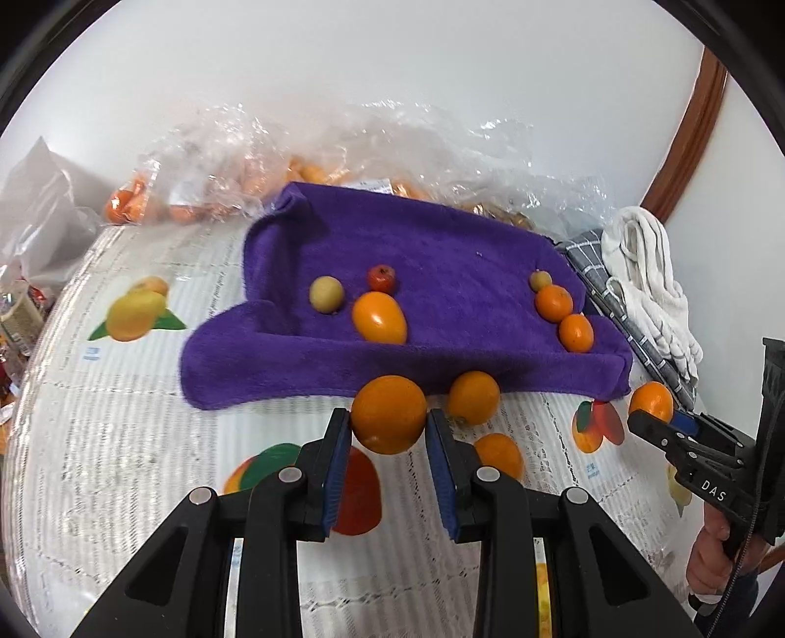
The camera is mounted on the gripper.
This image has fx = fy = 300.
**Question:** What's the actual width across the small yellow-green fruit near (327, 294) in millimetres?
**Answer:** Something like 25 mm.

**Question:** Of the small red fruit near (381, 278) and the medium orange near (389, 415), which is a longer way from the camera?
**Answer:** The farther one is the small red fruit.

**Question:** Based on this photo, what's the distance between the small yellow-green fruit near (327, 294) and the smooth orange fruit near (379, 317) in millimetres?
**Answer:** Around 41 mm.

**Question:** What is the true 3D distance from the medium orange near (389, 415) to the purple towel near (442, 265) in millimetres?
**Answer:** Straight line: 212 mm.

